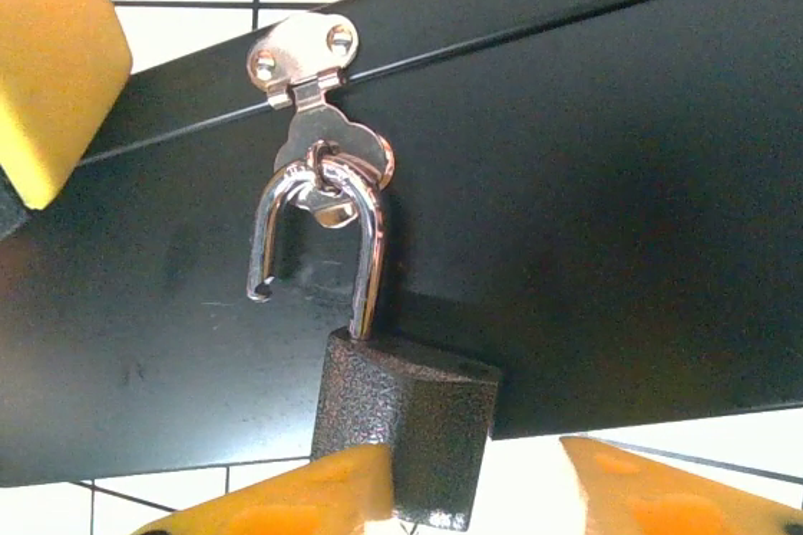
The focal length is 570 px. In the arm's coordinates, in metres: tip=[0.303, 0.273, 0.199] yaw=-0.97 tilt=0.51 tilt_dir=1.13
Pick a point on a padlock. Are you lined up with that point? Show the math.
Padlock: pixel (412, 398)
Going straight down, the gripper lands at: (471, 470)
Error right in the picture ≈ -0.008 m
Error up in the picture ≈ 0.013 m
Picture right, in the arm's axes = (cos(yaw), sin(yaw)) = (cos(-0.97), sin(-0.97)) = (0.565, -0.825)
Picture up, in the arm's axes = (-sin(yaw), cos(yaw)) = (0.825, 0.565)
Move = error right · picture right + error up · picture up = -0.008 · (0.565, -0.825) + 0.013 · (0.825, 0.565) = (0.006, 0.014) m
Target = tip + move = (0.303, 0.273) + (0.006, 0.014) = (0.309, 0.287) m
Distance to move = √(0.006² + 0.014²) = 0.015 m
Lined up (within 0.02 m)? 0.015 < 0.02, so yes
